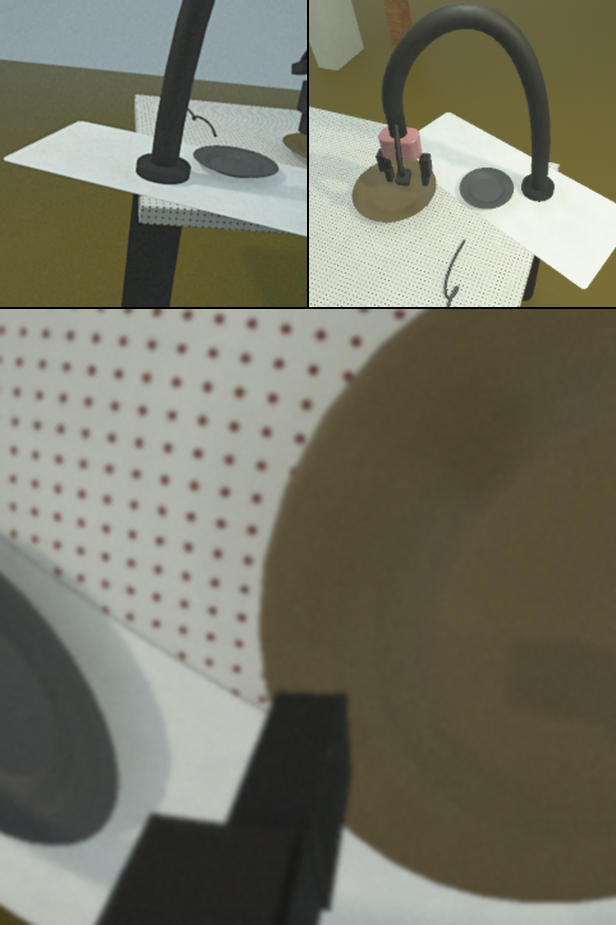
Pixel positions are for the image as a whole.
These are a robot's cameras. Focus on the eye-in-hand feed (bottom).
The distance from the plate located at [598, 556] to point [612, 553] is 4mm.
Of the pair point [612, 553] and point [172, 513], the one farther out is point [172, 513].
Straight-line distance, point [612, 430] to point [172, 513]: 129mm.
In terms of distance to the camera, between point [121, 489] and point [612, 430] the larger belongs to point [121, 489].
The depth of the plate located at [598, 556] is 145mm.
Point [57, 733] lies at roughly 211mm from the camera.
